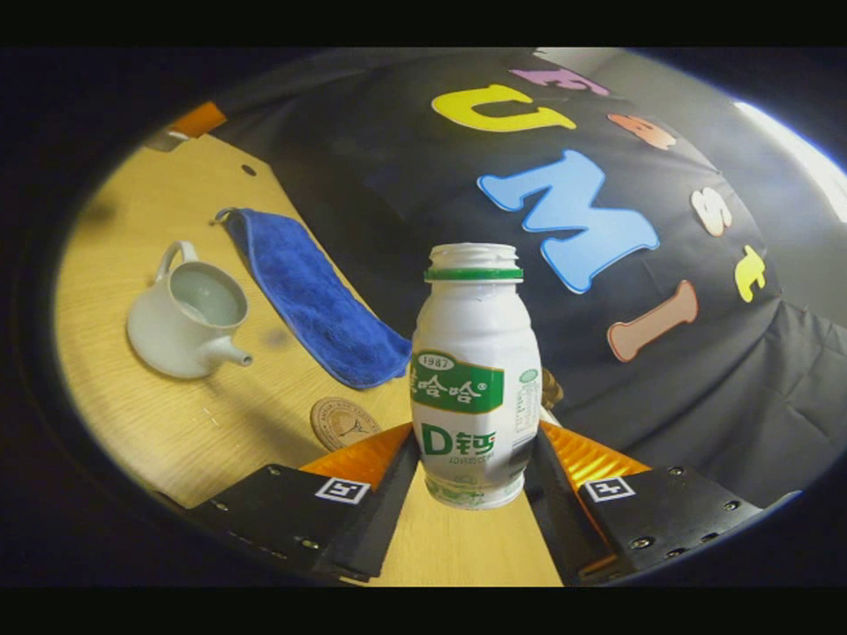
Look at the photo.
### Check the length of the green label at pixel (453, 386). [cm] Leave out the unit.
3.9

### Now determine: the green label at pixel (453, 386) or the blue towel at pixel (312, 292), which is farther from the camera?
blue towel

